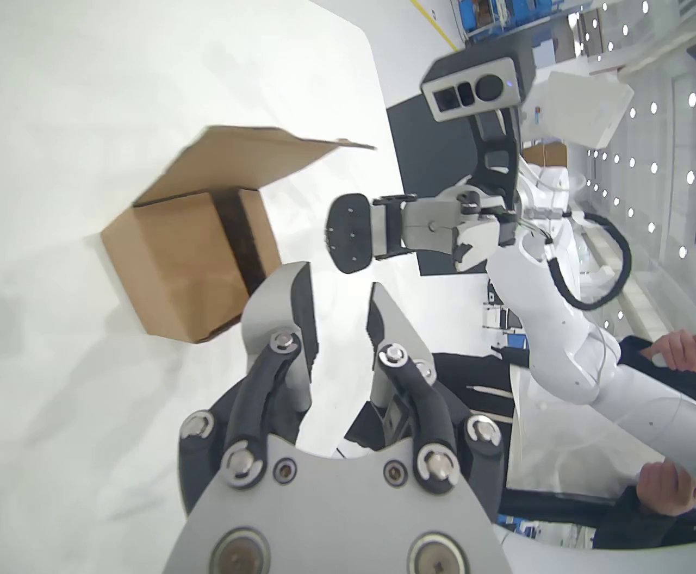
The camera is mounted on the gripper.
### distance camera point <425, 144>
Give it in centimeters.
~99.4 cm

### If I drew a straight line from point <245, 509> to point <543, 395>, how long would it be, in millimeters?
~809 mm

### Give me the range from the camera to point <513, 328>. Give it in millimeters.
~5600 mm

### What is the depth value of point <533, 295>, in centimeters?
~31.6 cm

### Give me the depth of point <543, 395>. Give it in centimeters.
~62.4 cm

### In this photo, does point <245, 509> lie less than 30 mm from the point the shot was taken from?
no

